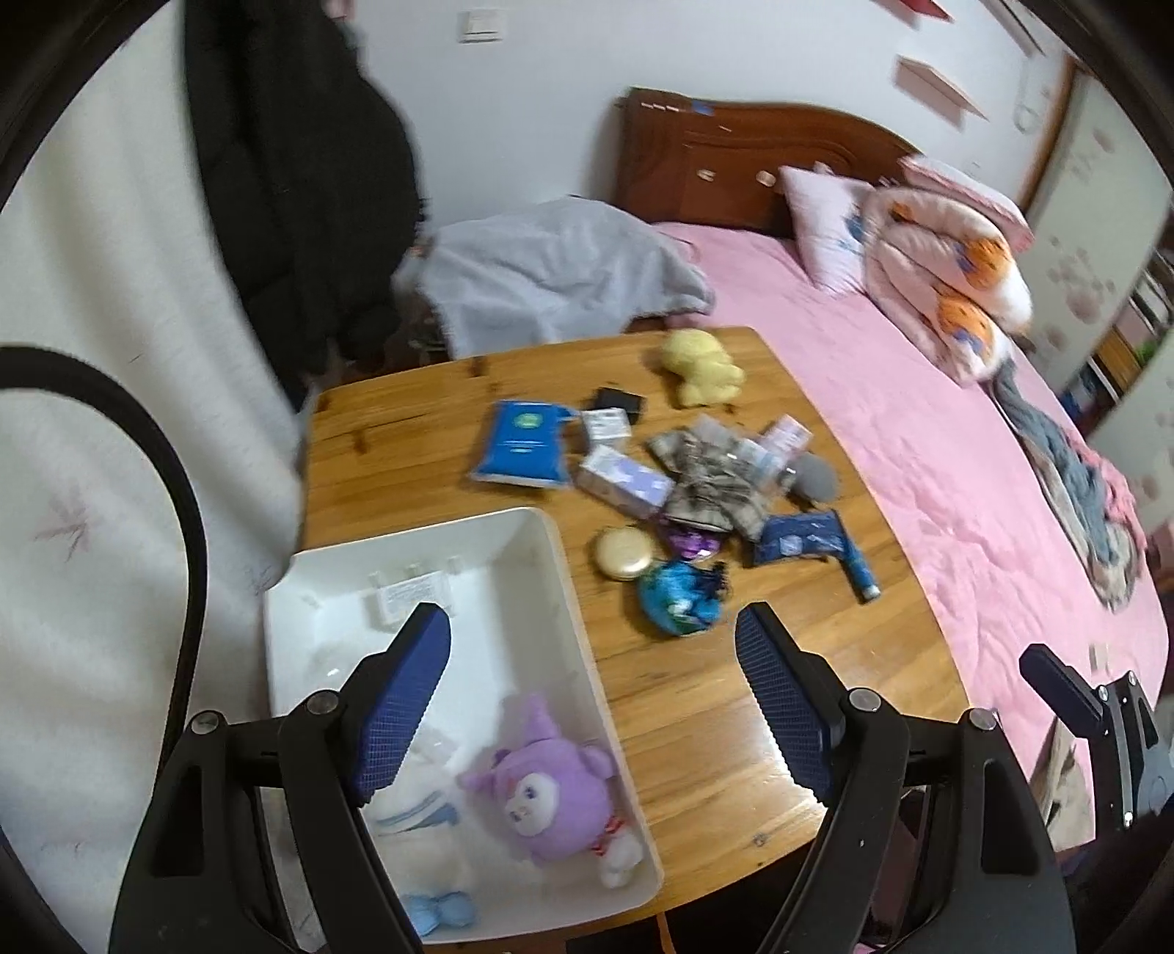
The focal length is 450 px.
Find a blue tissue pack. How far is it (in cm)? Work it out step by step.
Position in the image: (524, 445)
Opposite edges: (486, 439), (564, 448)
Apparent size = √((564 − 486)² + (448 − 439)²) = 79 px
True size ≈ 7.4 cm
Depth = focal length × true size / apparent size = 450 × 7.4 / 79 = 42.2 cm
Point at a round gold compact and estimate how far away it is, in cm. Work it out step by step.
Position in the image: (621, 552)
Opposite edges: (594, 553), (653, 553)
Apparent size = 653 − 594 = 59 px
True size ≈ 5.0 cm
Depth = focal length × true size / apparent size = 450 × 5.0 / 59 = 38.1 cm
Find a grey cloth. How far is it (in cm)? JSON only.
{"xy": [556, 278], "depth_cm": 75.2}
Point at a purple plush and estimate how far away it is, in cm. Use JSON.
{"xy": [549, 792], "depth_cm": 25.3}
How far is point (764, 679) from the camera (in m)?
0.093
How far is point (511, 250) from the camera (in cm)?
72.5
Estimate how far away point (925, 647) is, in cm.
34.8
